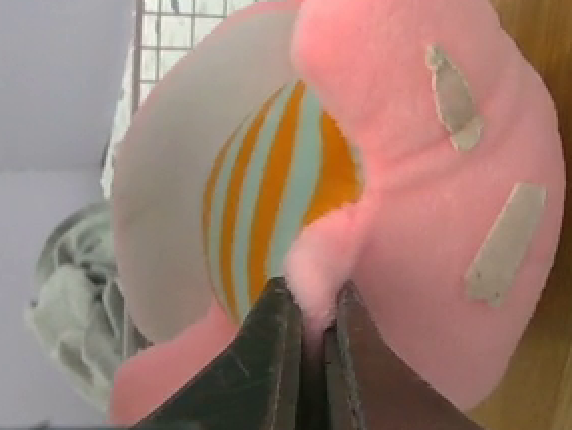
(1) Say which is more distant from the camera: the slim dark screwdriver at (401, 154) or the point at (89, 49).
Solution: I don't see a slim dark screwdriver.
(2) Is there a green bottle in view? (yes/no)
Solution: no
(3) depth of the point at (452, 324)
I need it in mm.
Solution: It's about 147 mm away.
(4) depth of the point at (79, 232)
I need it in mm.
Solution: Somewhere near 602 mm.
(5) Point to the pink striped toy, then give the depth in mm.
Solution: (408, 155), 138 mm
